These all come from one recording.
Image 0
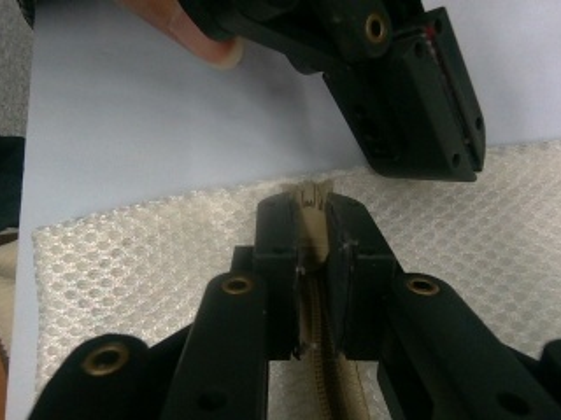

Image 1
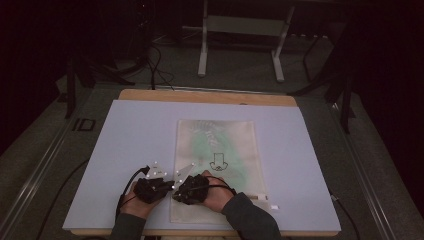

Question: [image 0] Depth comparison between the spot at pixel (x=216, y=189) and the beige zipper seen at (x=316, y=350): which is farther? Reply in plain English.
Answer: It's the spot at pixel (x=216, y=189).

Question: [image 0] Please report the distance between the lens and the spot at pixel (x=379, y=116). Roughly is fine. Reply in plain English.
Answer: About 84mm from the camera.

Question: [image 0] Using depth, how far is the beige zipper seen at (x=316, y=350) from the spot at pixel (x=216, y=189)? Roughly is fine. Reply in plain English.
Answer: approx 56mm

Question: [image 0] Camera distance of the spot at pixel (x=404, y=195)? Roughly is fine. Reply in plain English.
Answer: Roughly 116mm from the viewpoint.

